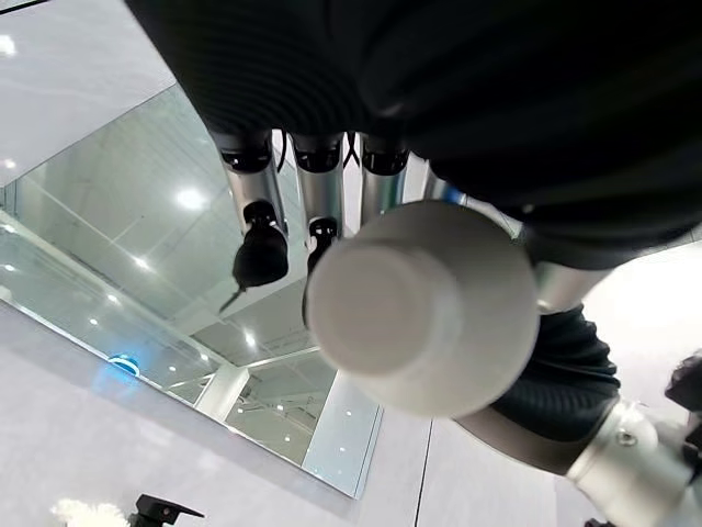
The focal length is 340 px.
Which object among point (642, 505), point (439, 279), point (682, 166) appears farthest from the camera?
point (642, 505)

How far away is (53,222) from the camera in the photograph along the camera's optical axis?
47.6 centimetres

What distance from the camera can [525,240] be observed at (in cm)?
7.5

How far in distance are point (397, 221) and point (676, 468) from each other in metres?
0.115

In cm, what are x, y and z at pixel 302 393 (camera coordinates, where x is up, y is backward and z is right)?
(-21.9, -69.1, -11.1)

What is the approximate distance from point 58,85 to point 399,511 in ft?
3.271

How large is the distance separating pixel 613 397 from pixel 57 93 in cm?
70.3

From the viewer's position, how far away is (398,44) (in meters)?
0.047

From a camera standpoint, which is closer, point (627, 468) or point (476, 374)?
point (476, 374)

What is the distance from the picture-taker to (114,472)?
44.1cm

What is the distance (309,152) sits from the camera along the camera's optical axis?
0.110 meters

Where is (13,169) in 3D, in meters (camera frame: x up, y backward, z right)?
(0.151, -0.435, -0.443)

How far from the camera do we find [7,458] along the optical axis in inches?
14.76

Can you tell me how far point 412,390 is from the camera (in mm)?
76

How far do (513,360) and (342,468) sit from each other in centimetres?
72.5

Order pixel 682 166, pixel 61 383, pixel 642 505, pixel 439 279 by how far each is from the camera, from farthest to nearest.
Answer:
pixel 61 383 → pixel 642 505 → pixel 439 279 → pixel 682 166

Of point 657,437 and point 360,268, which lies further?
point 657,437

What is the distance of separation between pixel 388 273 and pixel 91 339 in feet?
1.793

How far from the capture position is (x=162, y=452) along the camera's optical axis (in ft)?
1.601

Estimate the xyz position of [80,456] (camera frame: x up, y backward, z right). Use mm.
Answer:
(-211, -422, -342)

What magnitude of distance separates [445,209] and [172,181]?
65.9 centimetres

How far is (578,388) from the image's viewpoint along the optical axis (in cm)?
12.6
